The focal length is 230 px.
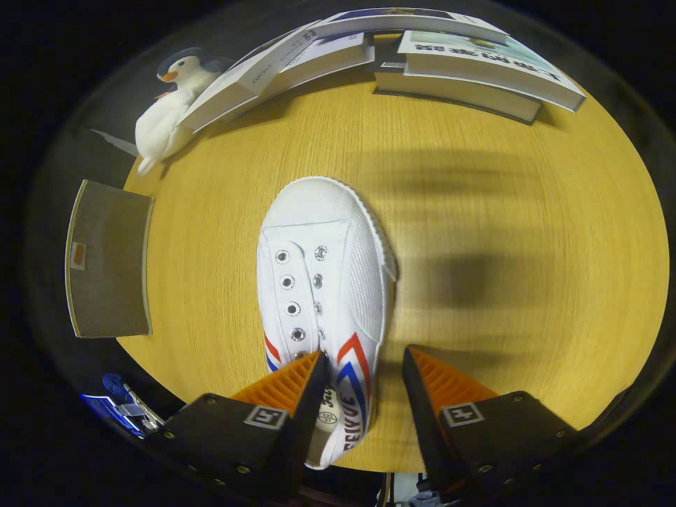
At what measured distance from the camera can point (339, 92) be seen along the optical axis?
217mm

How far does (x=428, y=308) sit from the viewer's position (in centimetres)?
15.2

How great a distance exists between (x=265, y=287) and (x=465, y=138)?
0.217m

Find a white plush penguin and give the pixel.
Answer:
(169, 113)

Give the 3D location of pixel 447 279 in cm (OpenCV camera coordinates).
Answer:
(7.8, 2.1, 15.1)

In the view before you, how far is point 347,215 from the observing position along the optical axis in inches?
5.49

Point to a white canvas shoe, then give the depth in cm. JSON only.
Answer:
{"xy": [324, 268], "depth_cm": 13.8}

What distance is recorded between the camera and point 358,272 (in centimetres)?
13.2

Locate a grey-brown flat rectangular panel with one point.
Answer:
(109, 257)

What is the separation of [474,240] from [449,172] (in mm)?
67

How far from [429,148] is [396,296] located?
14.5 cm

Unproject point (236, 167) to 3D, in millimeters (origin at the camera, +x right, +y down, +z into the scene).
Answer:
(-128, -121, 248)

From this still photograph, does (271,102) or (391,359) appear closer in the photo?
(391,359)

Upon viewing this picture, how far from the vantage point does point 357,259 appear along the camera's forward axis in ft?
0.437

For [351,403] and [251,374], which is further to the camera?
[251,374]

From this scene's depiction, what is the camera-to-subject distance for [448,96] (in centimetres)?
16.0

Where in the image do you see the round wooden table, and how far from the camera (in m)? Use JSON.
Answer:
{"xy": [543, 212], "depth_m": 0.129}

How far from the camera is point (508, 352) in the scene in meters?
0.123

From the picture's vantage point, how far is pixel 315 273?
0.458 ft

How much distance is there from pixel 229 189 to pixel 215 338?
195 mm
